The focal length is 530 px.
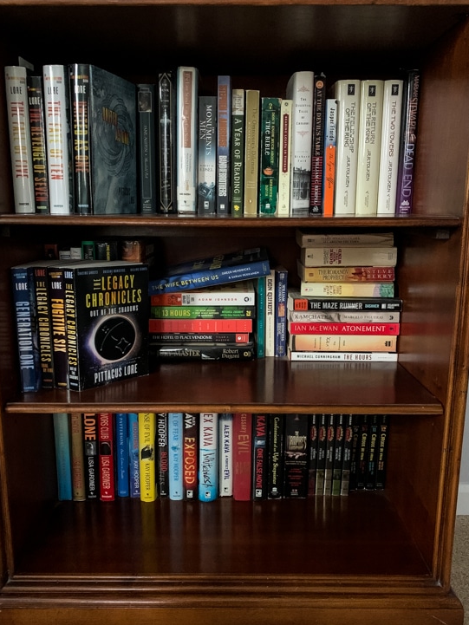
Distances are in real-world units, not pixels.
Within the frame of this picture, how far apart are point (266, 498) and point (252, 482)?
0.06m

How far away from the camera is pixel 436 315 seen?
1007 millimetres

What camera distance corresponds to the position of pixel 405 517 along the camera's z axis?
1192 mm

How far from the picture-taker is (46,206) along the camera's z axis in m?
1.01

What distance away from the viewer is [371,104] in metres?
1.05

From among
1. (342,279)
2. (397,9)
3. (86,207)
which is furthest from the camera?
(342,279)

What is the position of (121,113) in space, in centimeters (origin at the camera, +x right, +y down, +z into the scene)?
(-22, -39, 105)

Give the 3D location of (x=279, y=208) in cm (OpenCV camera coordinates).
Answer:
(9, -22, 110)

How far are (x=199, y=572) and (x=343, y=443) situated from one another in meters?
0.45

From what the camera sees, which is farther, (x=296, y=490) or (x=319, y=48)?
(x=296, y=490)

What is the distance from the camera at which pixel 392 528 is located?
3.89ft

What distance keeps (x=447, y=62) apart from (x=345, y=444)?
84 centimetres

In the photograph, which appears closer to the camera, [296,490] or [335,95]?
[335,95]

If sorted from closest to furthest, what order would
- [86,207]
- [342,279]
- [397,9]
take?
[397,9], [86,207], [342,279]

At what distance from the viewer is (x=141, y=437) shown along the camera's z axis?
125 centimetres

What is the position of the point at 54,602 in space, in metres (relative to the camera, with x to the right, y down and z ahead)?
(-0.34, 0.55, 0.99)

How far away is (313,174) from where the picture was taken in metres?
1.08

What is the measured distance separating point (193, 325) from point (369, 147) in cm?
53

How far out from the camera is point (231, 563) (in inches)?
42.1

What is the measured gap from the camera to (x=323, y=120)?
41.7 inches

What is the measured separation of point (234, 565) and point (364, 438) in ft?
1.44

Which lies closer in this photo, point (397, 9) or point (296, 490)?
point (397, 9)

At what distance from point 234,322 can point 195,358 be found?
0.12 meters
